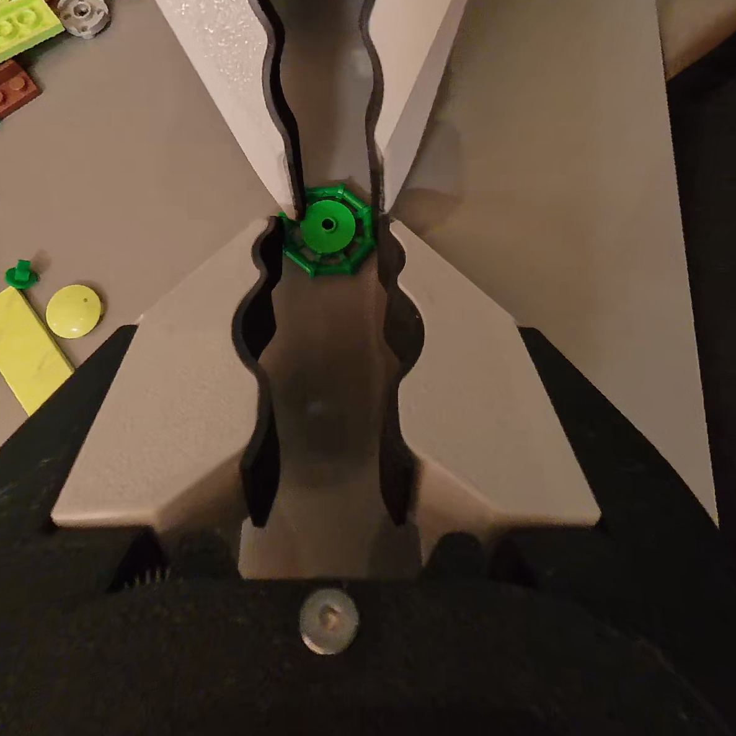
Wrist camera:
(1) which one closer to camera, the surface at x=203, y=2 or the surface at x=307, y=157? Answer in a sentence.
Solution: In the comparison between the surface at x=203, y=2 and the surface at x=307, y=157, the closer to the camera is the surface at x=203, y=2.
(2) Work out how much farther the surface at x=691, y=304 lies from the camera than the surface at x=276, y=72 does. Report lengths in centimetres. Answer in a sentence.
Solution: Along the optical axis, the surface at x=691, y=304 is offset behind the surface at x=276, y=72 by 5.3 centimetres.
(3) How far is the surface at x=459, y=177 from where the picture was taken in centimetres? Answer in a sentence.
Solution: Seen from the camera, the surface at x=459, y=177 lies at a depth of 15.2 centimetres.
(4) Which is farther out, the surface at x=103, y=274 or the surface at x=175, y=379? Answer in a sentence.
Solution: Ranking the surface at x=103, y=274 and the surface at x=175, y=379 by depth, the farther comes out as the surface at x=103, y=274.
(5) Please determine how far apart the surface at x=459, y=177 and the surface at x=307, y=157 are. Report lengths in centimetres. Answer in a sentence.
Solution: The segment joining the surface at x=459, y=177 and the surface at x=307, y=157 has a length of 4.9 centimetres.
